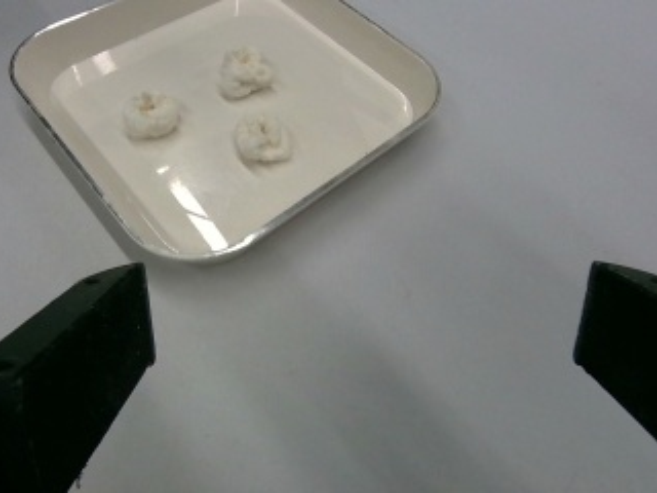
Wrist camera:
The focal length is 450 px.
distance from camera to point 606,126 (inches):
9
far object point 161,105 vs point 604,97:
point 604,97
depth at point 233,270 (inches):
7
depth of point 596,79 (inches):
9
